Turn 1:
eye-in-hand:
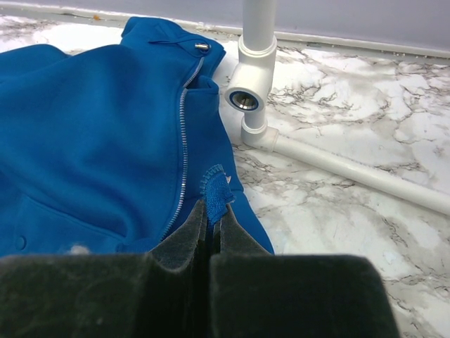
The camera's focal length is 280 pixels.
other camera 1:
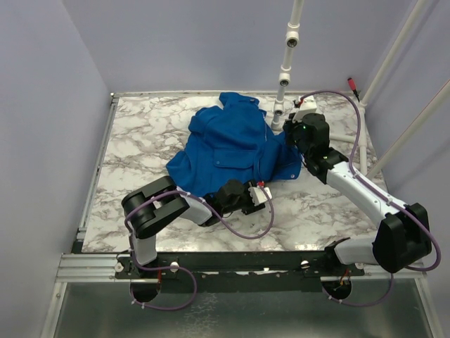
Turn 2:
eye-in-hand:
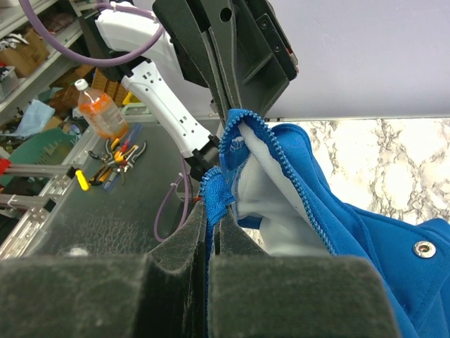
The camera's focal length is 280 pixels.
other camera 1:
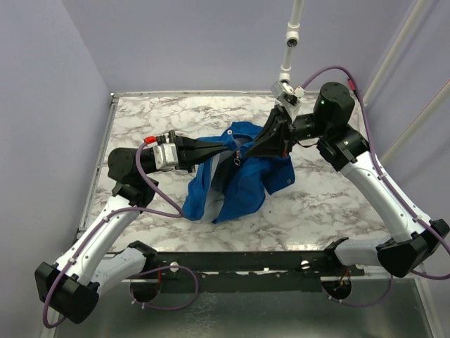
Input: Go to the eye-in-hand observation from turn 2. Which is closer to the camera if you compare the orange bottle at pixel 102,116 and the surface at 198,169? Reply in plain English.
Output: The nearer one is the surface at 198,169.
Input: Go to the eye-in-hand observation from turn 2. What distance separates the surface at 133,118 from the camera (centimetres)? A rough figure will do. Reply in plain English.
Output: 95cm from the camera.
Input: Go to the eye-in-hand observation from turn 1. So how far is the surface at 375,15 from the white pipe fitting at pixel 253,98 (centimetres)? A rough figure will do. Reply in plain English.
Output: Straight line: 33cm.
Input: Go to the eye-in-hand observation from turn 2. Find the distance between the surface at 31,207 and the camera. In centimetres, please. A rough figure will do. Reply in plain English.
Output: Close to 76cm.
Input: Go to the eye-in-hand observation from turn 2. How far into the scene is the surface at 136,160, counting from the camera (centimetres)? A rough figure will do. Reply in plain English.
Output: Approximately 81cm.
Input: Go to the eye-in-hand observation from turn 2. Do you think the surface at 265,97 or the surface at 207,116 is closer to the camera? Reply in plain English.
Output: the surface at 265,97
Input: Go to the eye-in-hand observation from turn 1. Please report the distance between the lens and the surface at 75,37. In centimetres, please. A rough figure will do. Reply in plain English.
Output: 49cm, roughly.
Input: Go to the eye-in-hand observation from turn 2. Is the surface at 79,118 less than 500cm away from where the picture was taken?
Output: Yes
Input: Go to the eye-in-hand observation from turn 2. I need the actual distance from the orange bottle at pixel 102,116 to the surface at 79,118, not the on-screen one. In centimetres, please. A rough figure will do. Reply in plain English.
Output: 151cm
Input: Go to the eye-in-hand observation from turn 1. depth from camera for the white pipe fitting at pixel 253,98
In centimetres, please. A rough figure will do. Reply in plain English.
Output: Roughly 25cm from the viewpoint.
